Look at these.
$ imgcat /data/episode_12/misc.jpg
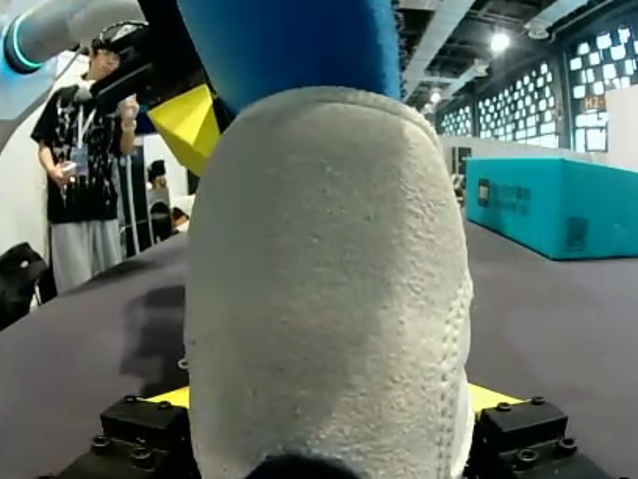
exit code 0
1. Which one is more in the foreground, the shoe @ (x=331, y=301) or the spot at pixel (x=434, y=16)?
The shoe @ (x=331, y=301).
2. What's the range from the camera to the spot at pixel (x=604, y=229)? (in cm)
34.7 centimeters.
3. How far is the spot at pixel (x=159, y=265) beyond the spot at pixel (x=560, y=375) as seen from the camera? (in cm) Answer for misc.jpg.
28.4 centimeters.
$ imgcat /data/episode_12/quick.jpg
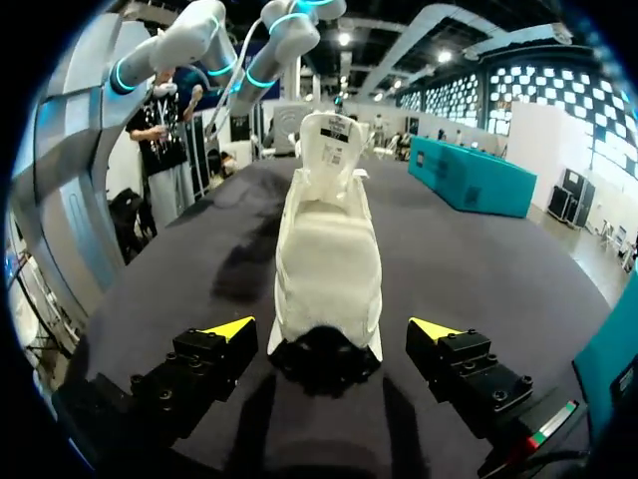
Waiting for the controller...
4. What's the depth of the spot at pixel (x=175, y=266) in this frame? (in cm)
24.0 centimeters.
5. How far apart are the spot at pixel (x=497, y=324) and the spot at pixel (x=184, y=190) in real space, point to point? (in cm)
173.0 centimeters.
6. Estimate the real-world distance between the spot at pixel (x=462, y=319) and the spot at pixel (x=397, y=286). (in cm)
8.5 centimeters.
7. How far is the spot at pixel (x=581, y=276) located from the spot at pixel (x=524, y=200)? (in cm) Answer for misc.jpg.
17.8 centimeters.
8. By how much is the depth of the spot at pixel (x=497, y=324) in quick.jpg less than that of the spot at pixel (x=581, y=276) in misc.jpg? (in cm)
13.2 centimeters.
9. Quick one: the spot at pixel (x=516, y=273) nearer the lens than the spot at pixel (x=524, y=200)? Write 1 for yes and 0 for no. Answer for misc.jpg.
1
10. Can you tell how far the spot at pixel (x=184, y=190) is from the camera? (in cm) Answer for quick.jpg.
123.1 centimeters.
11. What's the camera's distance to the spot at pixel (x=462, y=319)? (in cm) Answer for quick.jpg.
18.0 centimeters.
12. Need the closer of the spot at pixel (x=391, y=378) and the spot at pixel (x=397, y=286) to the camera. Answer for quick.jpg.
The spot at pixel (x=391, y=378).
